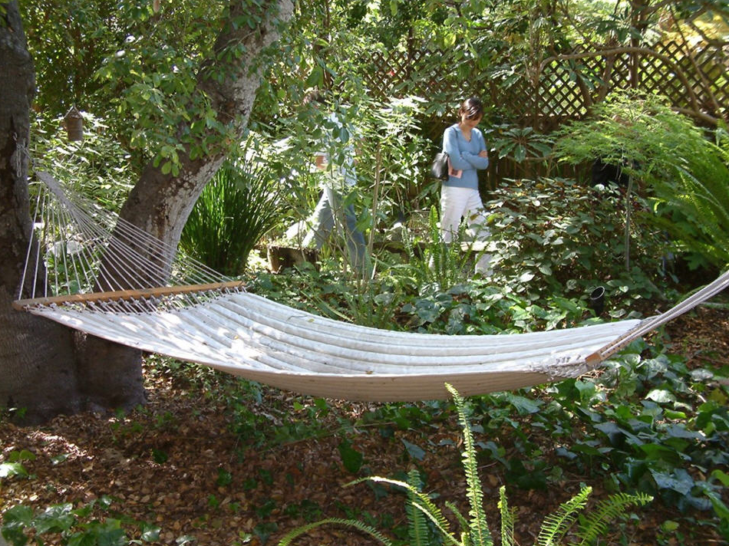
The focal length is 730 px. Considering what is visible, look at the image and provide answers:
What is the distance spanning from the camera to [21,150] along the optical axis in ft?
7.46

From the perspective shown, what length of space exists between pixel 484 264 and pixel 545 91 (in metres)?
2.29

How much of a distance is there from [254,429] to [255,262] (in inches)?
103

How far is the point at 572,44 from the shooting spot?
543 centimetres

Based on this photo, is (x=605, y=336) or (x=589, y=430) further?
(x=589, y=430)

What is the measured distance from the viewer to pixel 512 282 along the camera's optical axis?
3237 mm

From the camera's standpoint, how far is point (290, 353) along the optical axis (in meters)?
2.07

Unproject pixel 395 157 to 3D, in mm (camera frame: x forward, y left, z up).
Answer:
(3920, -168, 624)

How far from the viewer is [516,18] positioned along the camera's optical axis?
201 inches

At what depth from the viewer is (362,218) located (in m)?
2.88

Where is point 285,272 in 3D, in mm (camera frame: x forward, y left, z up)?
(3856, 422, 2)

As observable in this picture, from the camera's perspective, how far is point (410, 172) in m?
4.04

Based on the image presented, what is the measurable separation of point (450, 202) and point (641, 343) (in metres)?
1.69

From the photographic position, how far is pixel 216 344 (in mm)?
2052

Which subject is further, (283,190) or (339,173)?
(339,173)

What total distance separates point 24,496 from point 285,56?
1475 millimetres

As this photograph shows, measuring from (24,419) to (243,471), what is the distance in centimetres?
77

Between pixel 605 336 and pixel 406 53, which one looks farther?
pixel 406 53

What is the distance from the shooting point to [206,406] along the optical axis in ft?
8.42

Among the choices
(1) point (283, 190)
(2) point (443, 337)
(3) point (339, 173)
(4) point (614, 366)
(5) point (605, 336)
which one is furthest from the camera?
(3) point (339, 173)

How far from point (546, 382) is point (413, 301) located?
5.32ft

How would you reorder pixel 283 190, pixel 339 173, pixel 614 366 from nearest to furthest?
pixel 614 366 < pixel 283 190 < pixel 339 173

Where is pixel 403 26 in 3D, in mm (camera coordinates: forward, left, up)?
(5571, -297, 1892)
